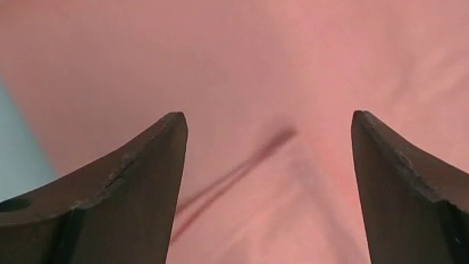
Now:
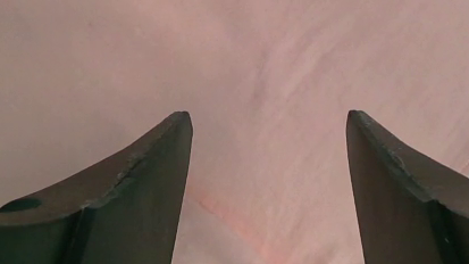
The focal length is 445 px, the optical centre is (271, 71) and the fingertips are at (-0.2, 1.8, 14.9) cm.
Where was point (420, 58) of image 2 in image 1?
out of view
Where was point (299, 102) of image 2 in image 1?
[431, 110]
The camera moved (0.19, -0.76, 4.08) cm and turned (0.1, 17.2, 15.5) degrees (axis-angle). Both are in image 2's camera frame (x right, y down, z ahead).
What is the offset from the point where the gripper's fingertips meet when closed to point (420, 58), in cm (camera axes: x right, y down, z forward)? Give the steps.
Same point in image 1: out of view, so can't triangulate
Depth by eye ~ 24.0 cm
Right of the camera = (x - centre x) * depth / focal length = (420 - 271) * 24.0 / 445 = 8.0 cm
Down from the camera = (y - centre y) * depth / focal length = (58 - 71) * 24.0 / 445 = -0.7 cm
Offset = (right, down, depth) - fingertips = (8.0, -0.7, 24.0) - (-0.2, 1.8, 14.9) = (8.2, -2.5, 9.1) cm
Between the fingers? no
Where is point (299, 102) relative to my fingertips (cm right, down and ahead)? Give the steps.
Same point in image 1: (431, 110)
Lens distortion: small
Corrected for the turn = (431, 110) rotated by (-0.1, -17.2, -15.5) degrees = (297, 84)
Disparity in y = 84 - 102 = -18 px
Pixels from centre = 84 - 71 = 13 px
Depth = (focal length * move down - pixels from centre * move ahead) / disparity = (445 * (-0.76) - 13 * 4.08) / (-18) = (-338.2 - 53.04) / (-18) = -391.24 / (-18) = 21.7 cm
Right of the camera = (x - centre x) * depth / focal length = (299 - 271) * 21.7 / 445 = 1.4 cm
Down from the camera = (y - centre y) * depth / focal length = (102 - 71) * 21.7 / 445 = 1.5 cm
Offset = (right, down, depth) - fingertips = (1.4, 1.5, 21.7) - (-0.2, 1.8, 14.9) = (1.6, -0.3, 6.8) cm
Between the fingers? no
